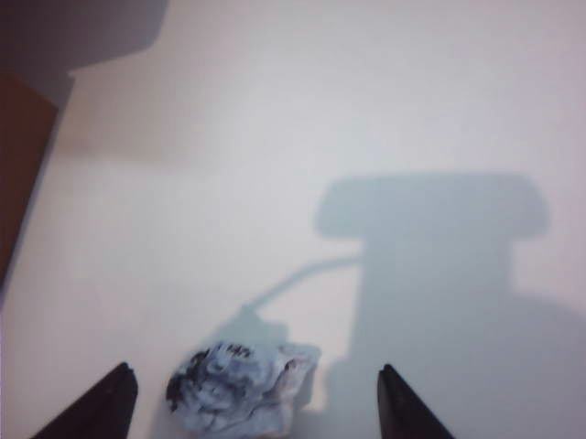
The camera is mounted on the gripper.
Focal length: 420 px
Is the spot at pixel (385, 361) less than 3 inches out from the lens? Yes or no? No.
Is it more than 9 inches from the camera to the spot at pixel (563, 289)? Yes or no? No.
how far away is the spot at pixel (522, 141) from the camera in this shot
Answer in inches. 6.5 inches.
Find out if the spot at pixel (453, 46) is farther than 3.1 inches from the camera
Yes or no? Yes.
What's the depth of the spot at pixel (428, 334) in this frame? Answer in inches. 6.1 inches.
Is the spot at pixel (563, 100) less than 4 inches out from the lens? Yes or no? No.
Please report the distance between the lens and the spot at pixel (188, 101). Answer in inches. 7.8 inches.
